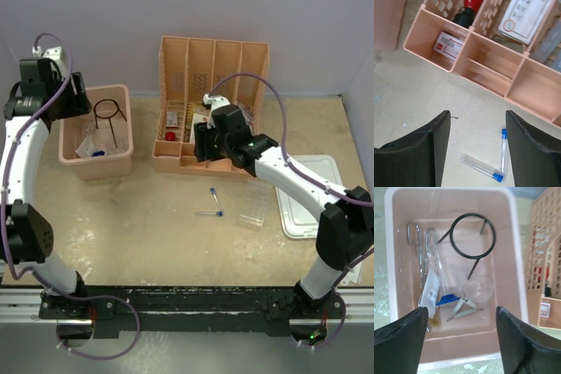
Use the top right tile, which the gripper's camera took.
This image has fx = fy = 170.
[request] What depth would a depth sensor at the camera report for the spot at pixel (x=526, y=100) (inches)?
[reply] 10.5 inches.
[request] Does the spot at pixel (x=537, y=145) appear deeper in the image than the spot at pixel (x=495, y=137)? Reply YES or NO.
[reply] NO.
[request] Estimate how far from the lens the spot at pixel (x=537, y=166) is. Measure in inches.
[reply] 2.6 inches.
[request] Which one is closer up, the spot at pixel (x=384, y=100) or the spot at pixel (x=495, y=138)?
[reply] The spot at pixel (x=495, y=138).
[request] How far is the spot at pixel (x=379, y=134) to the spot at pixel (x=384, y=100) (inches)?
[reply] 3.0 inches.
